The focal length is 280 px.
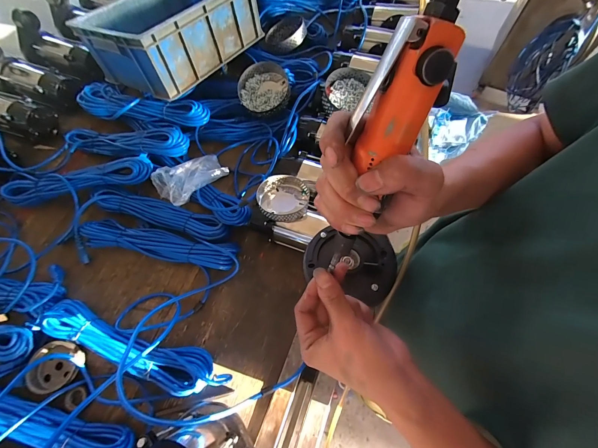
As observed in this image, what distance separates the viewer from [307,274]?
36.7 centimetres

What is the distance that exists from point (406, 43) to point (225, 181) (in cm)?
61.8

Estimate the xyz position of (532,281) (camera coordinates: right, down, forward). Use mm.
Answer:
(202, 50, 243)

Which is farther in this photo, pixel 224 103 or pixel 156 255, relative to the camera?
pixel 224 103

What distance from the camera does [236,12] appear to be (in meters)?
0.76

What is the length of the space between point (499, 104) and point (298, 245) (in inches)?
90.75

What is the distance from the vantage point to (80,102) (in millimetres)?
758

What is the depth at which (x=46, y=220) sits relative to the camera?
715 mm

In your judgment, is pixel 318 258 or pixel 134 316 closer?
pixel 318 258

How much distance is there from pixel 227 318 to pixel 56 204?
1.871 feet

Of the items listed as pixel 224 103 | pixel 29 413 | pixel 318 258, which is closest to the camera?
pixel 318 258

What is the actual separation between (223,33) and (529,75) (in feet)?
6.55

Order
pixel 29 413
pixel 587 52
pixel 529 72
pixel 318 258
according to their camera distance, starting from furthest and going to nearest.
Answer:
pixel 529 72, pixel 587 52, pixel 29 413, pixel 318 258

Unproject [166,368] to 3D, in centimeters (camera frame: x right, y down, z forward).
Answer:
(-24.3, 26.6, 51.6)

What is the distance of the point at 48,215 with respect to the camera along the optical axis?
0.72m

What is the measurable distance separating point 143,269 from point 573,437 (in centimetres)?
70.9

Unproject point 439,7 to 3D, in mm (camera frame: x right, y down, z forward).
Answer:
(77, -119, 154)

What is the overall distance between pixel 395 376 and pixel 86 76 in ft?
3.61

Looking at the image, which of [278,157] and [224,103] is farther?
[224,103]

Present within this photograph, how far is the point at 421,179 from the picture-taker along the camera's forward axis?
0.614 feet

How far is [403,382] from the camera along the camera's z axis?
242 millimetres

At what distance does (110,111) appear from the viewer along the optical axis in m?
0.76

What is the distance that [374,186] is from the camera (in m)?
0.19
